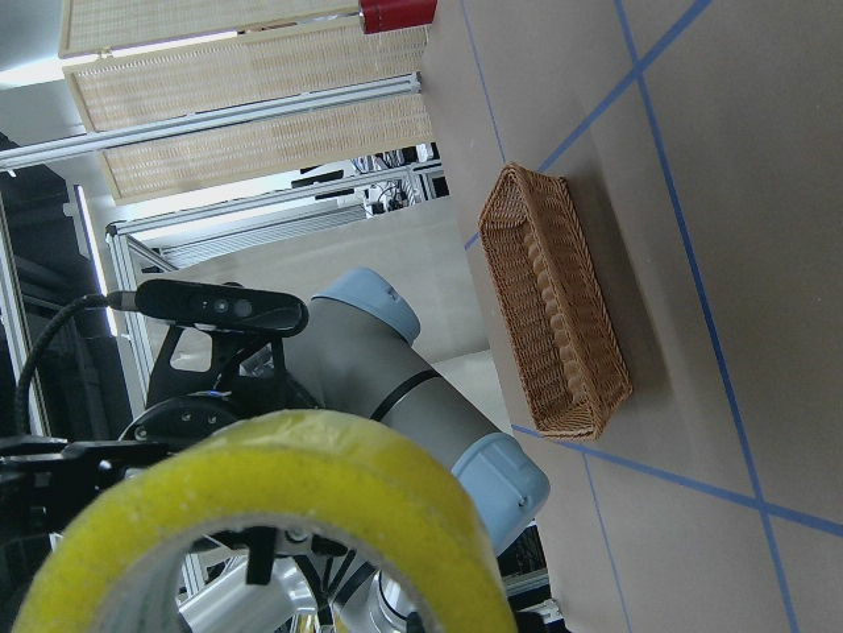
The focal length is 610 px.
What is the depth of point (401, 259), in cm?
181.2
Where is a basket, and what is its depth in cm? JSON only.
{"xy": [548, 322], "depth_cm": 88.9}
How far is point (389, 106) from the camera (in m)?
1.746
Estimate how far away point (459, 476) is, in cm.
38.6
